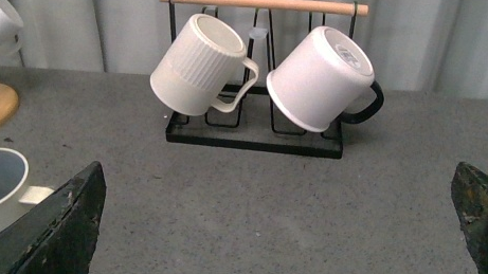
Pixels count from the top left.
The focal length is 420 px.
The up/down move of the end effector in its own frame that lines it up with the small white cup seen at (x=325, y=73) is 5.7 inches down.
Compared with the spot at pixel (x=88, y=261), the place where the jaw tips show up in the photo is higher.
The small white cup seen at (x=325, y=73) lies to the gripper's right.
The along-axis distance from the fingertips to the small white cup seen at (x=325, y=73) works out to 12.0 inches.
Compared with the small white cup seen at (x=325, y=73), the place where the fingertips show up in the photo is lower.
